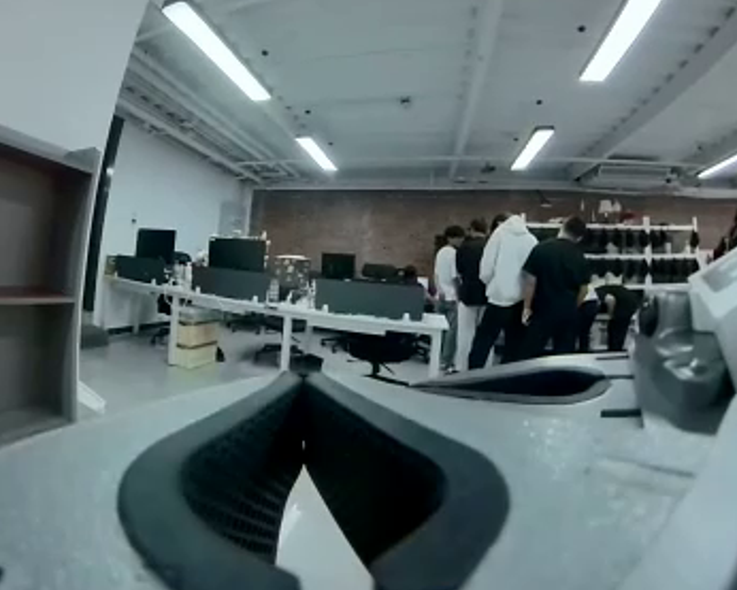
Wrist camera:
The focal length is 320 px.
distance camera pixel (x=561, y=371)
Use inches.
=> It's about 6.1 in away.
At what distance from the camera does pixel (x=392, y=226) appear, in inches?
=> The depth is 200.5 in.
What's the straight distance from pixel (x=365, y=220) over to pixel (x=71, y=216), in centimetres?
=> roughly 476.6 cm
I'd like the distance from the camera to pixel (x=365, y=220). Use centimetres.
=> Around 510.5 cm.
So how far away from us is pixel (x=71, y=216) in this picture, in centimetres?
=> Estimated at 49.4 cm.
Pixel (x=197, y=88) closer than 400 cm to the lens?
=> Yep.
